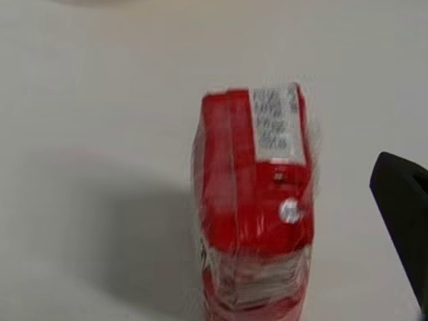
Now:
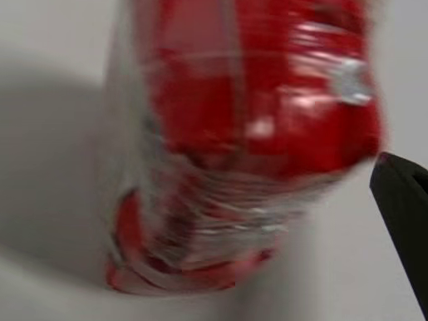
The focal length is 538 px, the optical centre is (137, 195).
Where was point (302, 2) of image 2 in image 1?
[269, 175]
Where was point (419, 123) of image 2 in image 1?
out of view
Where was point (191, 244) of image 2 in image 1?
[237, 293]
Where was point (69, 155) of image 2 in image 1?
[180, 242]
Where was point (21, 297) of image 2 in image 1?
out of view
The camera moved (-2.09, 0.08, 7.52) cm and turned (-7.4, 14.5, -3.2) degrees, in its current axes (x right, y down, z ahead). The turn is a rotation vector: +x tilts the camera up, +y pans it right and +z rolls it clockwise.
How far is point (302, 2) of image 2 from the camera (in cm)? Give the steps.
Same point in image 1: (269, 175)
Lens distortion: small
With the camera's turn undone = (269, 175) rotated by (7.4, -14.5, 3.2) degrees = (134, 110)
Shift in x = 134 − 302 = -168 px
Pixels from centre = 134 − 137 = -3 px
Depth = (focal length × move right − pixels from centre × move ahead) ÷ shift = (538 × (-2.09) − (-3) × 7.52) ÷ (-168) = (-1124.42 − (-22.56)) ÷ (-168) = -1101.86 ÷ (-168) = 6.6 cm
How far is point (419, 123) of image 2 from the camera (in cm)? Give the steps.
Same point in image 1: out of view, so can't triangulate
Estimated depth ≈ 16.0 cm
